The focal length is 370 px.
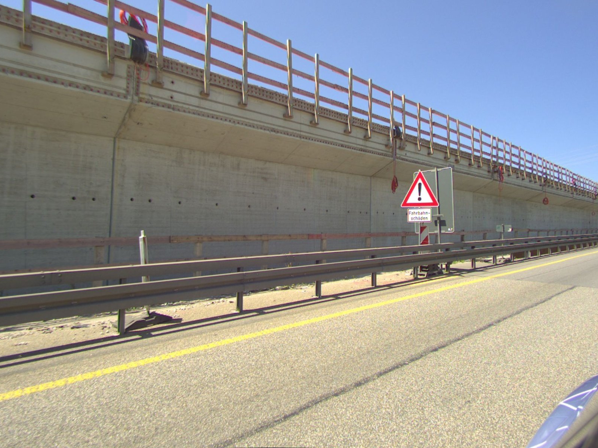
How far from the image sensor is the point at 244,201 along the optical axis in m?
10.8

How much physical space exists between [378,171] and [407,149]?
54.6 inches

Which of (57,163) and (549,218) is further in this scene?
(549,218)

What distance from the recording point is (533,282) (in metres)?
9.69

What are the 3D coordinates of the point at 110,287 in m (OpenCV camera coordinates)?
(-4.26, 1.38, 8.09)

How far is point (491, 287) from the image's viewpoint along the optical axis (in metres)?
8.79

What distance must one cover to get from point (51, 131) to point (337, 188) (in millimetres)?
9095

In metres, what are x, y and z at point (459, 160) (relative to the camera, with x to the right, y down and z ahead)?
(7.64, -2.91, 18.26)

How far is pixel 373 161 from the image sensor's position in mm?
13999

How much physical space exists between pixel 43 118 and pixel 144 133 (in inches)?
79.7

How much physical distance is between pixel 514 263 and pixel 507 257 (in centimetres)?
333

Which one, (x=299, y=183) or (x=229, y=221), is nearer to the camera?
(x=229, y=221)

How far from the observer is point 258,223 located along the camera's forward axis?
11.1 m

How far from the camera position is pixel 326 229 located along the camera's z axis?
521 inches

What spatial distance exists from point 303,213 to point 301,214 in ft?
0.30

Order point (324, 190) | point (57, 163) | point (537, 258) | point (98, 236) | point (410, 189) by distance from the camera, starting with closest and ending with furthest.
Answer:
point (98, 236) < point (57, 163) < point (410, 189) < point (324, 190) < point (537, 258)

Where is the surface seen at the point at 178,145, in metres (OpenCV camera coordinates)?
(-3.08, -1.93, 9.26)

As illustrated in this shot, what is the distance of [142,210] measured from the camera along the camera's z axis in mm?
8635

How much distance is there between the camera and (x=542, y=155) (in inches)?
1081

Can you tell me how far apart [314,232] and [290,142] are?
3254 millimetres

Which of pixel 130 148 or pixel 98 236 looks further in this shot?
pixel 130 148

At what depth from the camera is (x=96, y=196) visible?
313 inches

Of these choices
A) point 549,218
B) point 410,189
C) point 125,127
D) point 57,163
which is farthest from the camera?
point 549,218
